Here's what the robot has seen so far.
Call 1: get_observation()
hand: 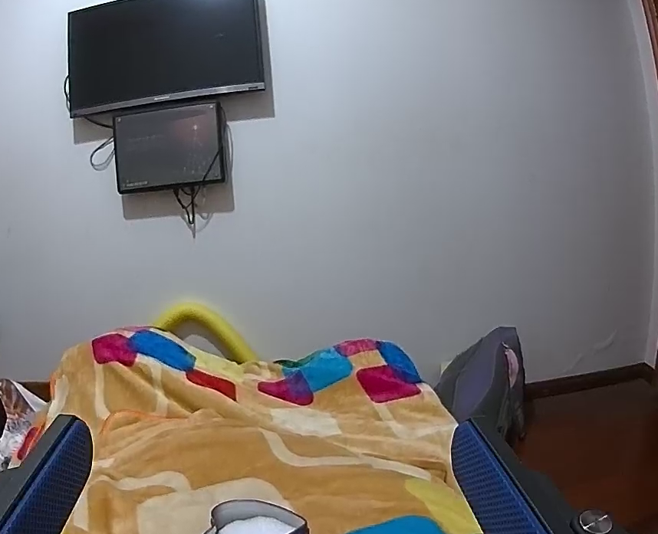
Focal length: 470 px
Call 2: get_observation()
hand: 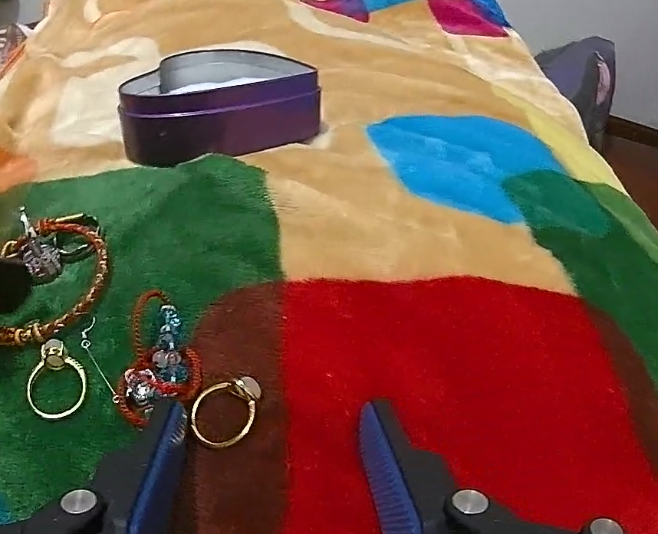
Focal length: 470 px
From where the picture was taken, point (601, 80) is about 1.16 m away.
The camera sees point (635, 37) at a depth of 1.27 m.
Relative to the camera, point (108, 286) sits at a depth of 0.15 m.
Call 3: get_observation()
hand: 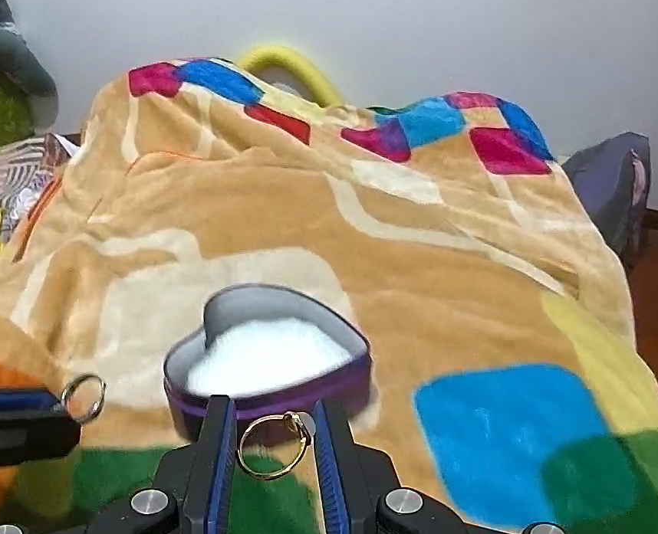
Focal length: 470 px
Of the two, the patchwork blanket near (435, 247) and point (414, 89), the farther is point (414, 89).
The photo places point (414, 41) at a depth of 1.34 m.
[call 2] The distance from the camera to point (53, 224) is 0.17 m.
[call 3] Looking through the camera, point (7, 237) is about 0.61 m away.
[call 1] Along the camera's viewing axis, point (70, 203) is 1.61 m out.
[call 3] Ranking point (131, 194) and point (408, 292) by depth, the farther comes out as point (131, 194).
